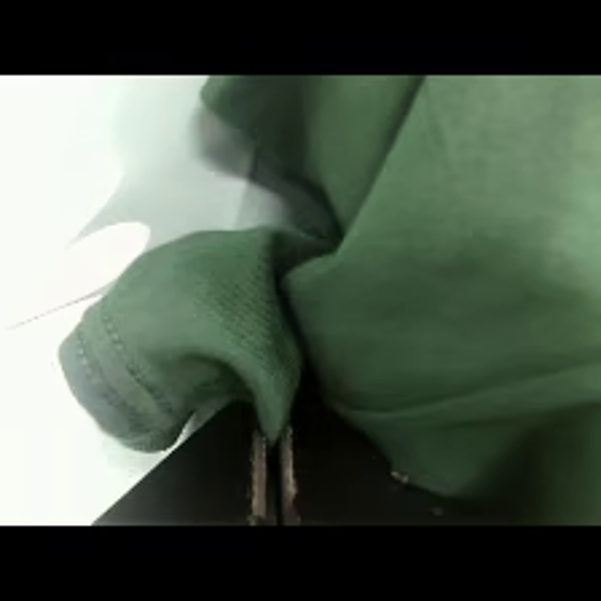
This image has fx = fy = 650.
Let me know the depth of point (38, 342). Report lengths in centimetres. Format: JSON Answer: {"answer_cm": 16}
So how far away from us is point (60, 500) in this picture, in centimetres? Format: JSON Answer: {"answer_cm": 18}
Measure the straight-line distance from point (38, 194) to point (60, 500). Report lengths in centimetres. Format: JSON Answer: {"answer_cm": 9}
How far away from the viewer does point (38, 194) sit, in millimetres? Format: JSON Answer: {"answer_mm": 140}
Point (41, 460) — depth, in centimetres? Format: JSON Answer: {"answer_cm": 17}
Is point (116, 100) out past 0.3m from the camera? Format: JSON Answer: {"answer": false}
